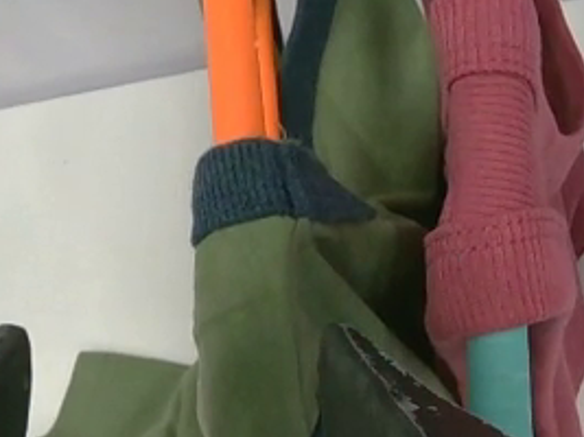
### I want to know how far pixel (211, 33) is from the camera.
0.173 meters from the camera.

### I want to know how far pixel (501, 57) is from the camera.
0.165 meters from the camera.

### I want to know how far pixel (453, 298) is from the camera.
0.163 meters from the camera.

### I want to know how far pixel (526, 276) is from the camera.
0.159 meters from the camera.

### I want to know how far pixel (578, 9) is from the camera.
0.738 meters from the camera.

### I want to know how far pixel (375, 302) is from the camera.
0.191 meters from the camera.

